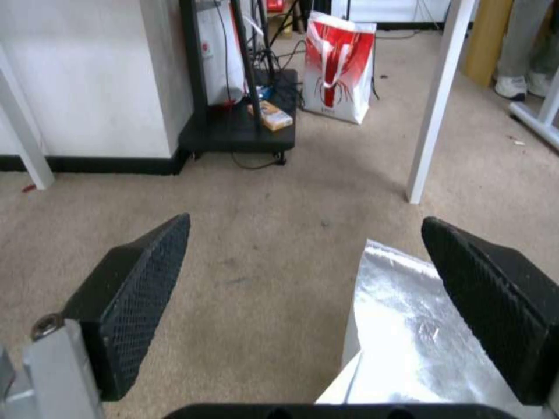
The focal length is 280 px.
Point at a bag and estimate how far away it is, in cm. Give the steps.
Position in the image: (338, 59)
Edge pixels: (305, 65), (372, 70)
Apparent size = √((372 - 305)² + (70 - 65)²) = 67 px
True size ≈ 28.1 cm
Depth = focal length · true size / apparent size = 280 · 28.1 / 67 = 117.4 cm
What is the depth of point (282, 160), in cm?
101.5
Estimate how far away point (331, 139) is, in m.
1.14
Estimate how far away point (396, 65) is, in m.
1.81
